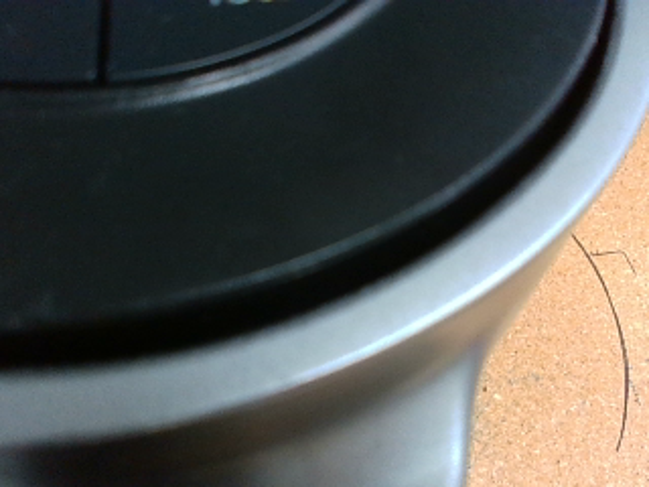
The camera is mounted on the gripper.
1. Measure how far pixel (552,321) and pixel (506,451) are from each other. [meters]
approximately 0.087 meters
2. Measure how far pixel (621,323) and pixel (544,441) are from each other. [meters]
approximately 0.093 meters
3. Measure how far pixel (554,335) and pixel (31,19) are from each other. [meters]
approximately 0.366 meters
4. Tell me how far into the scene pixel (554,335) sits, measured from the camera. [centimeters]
approximately 37.6 centimeters
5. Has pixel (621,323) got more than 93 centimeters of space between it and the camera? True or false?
false
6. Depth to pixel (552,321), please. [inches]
approximately 15.0 inches
